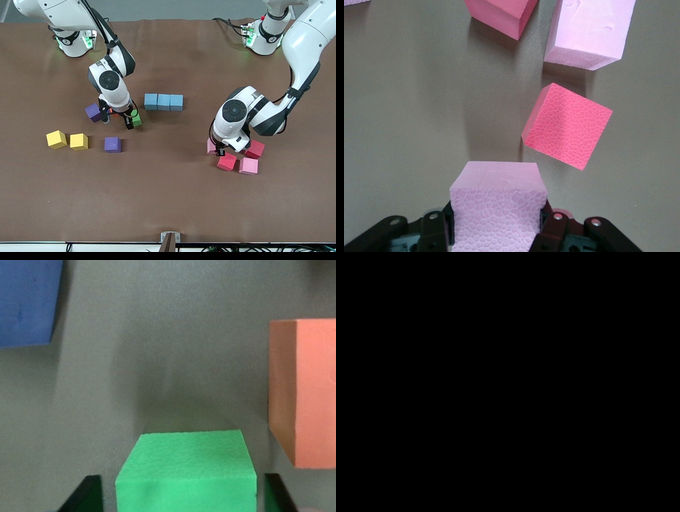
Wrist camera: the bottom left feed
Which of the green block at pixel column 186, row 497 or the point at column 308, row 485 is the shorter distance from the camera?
the green block at pixel column 186, row 497
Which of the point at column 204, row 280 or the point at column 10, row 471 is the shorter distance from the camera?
the point at column 204, row 280
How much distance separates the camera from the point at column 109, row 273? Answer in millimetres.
178mm
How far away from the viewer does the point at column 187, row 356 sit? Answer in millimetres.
181mm
